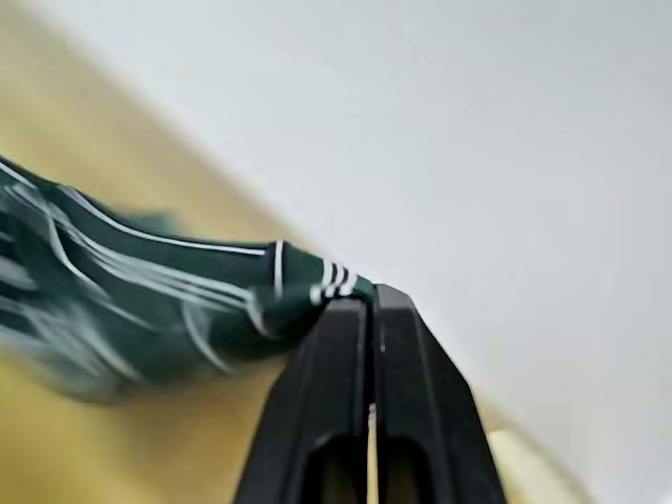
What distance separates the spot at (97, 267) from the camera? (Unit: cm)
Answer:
Approximately 14.4 centimetres.
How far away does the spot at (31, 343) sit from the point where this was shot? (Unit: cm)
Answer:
Approximately 14.3 centimetres.
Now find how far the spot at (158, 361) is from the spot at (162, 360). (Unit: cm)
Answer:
Approximately 0.2 centimetres.
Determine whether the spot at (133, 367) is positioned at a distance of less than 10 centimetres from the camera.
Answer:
No.
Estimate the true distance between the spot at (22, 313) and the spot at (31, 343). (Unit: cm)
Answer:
Approximately 1.5 centimetres.
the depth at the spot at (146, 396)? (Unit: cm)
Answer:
Approximately 14.9 centimetres.
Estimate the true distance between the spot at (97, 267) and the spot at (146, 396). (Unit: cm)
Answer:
Approximately 6.4 centimetres.
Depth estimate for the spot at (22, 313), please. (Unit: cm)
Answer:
Approximately 14.1 centimetres.
